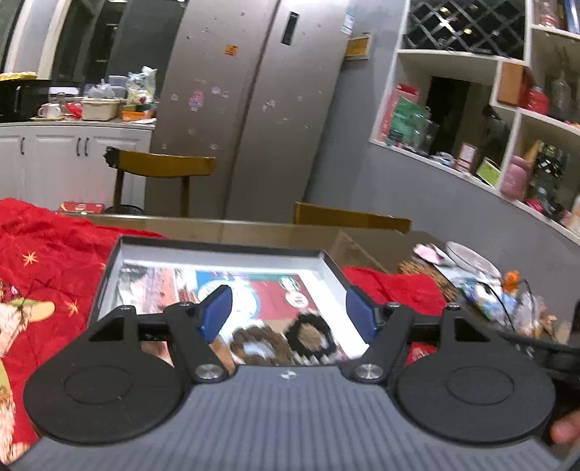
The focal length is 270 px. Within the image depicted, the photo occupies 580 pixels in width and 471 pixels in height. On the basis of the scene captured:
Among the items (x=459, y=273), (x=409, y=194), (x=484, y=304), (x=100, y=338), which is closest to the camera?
(x=100, y=338)

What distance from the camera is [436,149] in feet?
4.293

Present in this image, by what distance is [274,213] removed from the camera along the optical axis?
64.19 inches

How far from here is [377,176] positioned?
4.150 feet

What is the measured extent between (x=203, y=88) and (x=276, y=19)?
1.745 ft

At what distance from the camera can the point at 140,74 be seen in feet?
4.555

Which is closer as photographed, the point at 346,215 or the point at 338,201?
the point at 346,215

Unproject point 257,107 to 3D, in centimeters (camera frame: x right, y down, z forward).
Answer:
(-17.1, -61.8, 129.3)

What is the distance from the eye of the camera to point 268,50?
1164 mm

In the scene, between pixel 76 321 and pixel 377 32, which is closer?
pixel 76 321

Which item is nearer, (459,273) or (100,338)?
(100,338)

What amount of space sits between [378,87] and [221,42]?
83.0 centimetres

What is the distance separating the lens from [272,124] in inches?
54.08

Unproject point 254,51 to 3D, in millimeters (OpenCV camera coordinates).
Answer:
(-179, -883, 1142)

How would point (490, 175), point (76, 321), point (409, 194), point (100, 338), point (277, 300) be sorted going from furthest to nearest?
point (409, 194) > point (490, 175) > point (277, 300) > point (76, 321) > point (100, 338)

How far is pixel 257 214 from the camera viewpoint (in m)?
1.581

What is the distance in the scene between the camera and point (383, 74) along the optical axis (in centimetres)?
121.0

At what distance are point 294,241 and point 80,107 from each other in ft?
5.635

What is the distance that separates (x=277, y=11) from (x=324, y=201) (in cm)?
113.3

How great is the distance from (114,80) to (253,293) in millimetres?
1908

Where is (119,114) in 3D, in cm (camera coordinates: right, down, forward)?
(-114.5, -76.4, 144.1)

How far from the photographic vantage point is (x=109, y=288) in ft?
0.841

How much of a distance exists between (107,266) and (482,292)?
0.712 metres
